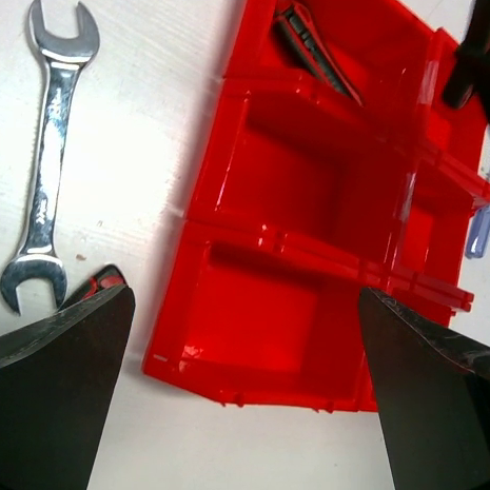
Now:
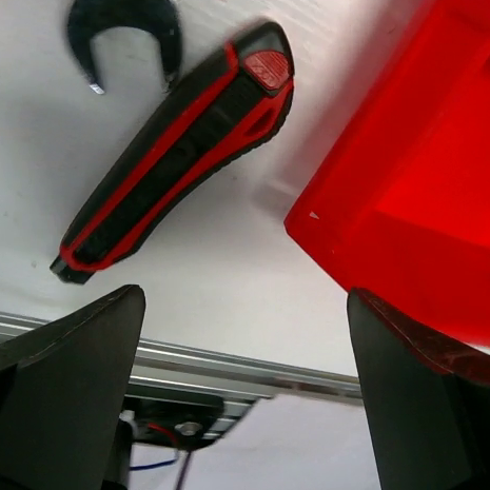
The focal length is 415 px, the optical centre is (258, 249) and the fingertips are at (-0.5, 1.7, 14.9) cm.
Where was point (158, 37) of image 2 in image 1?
[52, 281]
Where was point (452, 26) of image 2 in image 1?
[189, 247]
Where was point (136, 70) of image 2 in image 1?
[38, 301]
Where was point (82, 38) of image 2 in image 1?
[11, 287]
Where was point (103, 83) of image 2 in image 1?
[20, 311]
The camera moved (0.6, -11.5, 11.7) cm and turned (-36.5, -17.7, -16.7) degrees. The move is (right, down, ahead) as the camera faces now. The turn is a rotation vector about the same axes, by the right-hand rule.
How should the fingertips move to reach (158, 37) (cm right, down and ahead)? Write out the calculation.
Match in image 1: (52, 281)
Lens distortion: small
Without the rotation = (52, 281) rotated by (36.5, 17.7, 16.7) degrees = (213, -50)
Parallax in y = -50 - 37 = -87 px
Pixels from centre = -50 - 249 = -299 px
Depth = (focal length · move down - pixels from centre · move ahead) / parallax = (415 · (-11.5) - (-299) · 11.7) / (-87) = (-4772.5 - (-3498.3)) / (-87) = -1274.2 / (-87) = 14.6 cm
Right of the camera = (x - centre x) · depth / focal length = (158 - 258) · 14.6 / 415 = -3.5 cm
Down from the camera = (y - centre y) · depth / focal length = (37 - 249) · 14.6 / 415 = -7.5 cm
From the fingertips = (right, down, depth) - fingertips = (-3.5, -7.5, 14.6) - (-0.5, 1.7, 14.9) = (-3.0, -9.2, -0.3) cm
Between the fingers? no
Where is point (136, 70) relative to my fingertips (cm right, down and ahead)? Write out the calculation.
Match in image 1: (38, 301)
Lens distortion: small
Without the rotation = (38, 301) rotated by (36.5, 17.7, 16.7) degrees = (197, -28)
Parallax in y = -28 - 70 = -98 px
Pixels from centre = -28 - 249 = -277 px
Depth = (focal length · move down - pixels from centre · move ahead) / parallax = (415 · (-11.5) - (-277) · 11.7) / (-98) = (-4772.5 - (-3240.9)) / (-98) = -1531.6 / (-98) = 15.6 cm
Right of the camera = (x - centre x) · depth / focal length = (136 - 258) · 15.6 / 415 = -4.6 cm
Down from the camera = (y - centre y) · depth / focal length = (70 - 249) · 15.6 / 415 = -6.7 cm
From the fingertips = (right, down, depth) - fingertips = (-4.6, -6.7, 15.6) - (-0.5, 1.7, 14.9) = (-4.1, -8.4, 0.7) cm
Between the fingers? no
